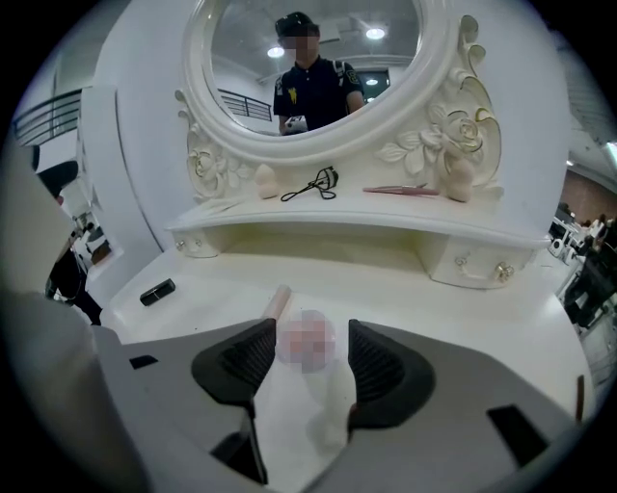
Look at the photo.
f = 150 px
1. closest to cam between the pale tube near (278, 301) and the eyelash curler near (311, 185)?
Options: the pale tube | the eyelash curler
the pale tube
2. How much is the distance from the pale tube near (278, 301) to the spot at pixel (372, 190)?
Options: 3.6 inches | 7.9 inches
7.9 inches
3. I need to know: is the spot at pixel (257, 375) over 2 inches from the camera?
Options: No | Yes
Yes
